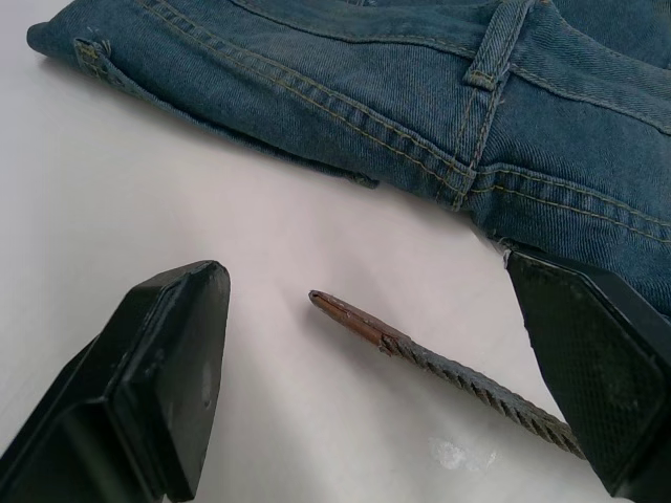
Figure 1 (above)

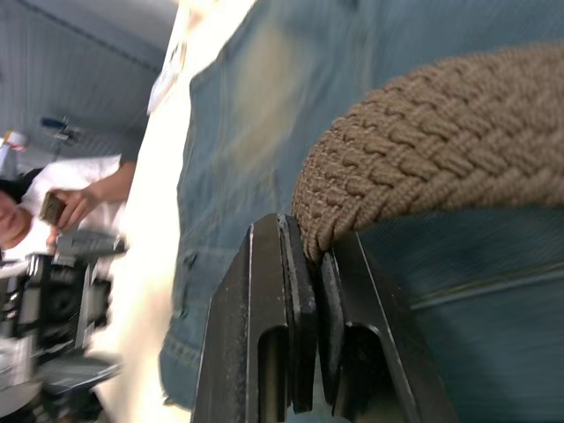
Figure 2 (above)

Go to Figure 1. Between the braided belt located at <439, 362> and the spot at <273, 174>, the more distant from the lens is the spot at <273, 174>.
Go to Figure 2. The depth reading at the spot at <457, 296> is 102 mm.
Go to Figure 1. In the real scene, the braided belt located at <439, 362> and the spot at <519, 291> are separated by 44 mm, point to point.
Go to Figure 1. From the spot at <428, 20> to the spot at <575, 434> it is 182 mm.
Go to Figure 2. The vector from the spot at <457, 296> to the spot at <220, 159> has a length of 288 mm.
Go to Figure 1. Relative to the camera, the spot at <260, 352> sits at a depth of 145 mm.
